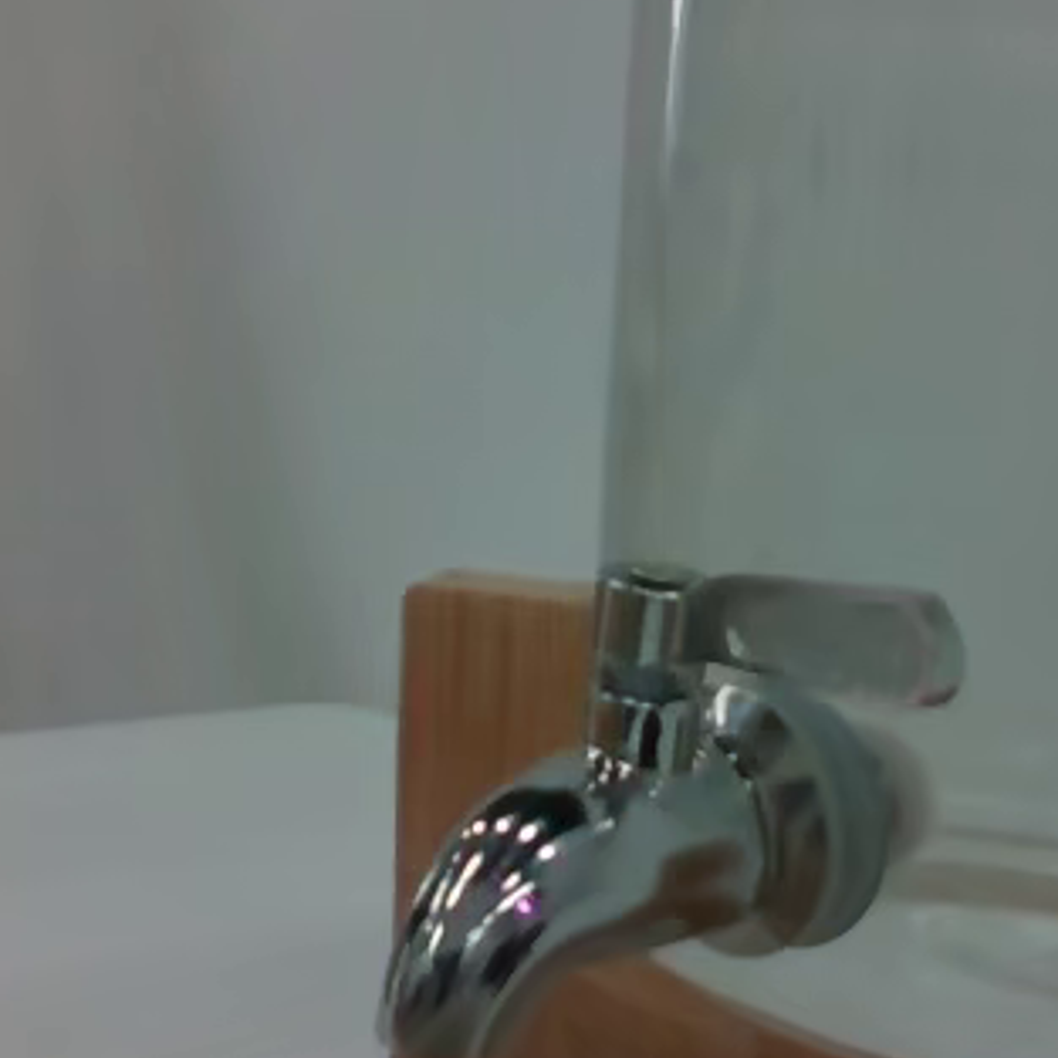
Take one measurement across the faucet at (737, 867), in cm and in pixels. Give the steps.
Actual size ~ 4.2 cm
Edge pixels: (551, 757), (844, 931)
Size in pixels = sqrt((844 - 551)**2 + (931 - 757)**2) = 341 px
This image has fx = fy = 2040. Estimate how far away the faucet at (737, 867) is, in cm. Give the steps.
Distance = focal length * actual size / size in pixels = 2040 * 4.2 / 341 = 25.1 cm
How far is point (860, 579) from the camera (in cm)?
23.9
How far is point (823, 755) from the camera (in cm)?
24.1
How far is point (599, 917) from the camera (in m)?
0.23
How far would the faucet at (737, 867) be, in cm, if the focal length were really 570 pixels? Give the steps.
Distance = focal length * actual size / size in pixels = 570 * 4.2 / 341 = 7.0 cm
